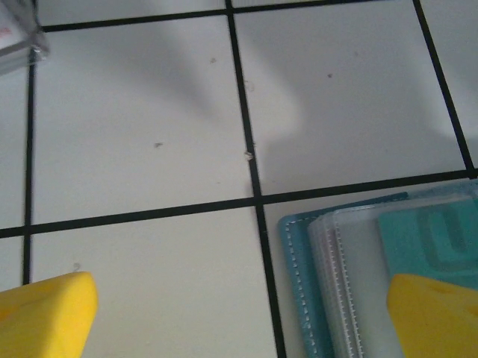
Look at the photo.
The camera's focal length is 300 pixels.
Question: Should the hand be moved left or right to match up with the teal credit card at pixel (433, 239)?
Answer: Right

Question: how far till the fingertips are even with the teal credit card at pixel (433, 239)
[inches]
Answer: 1.2 in

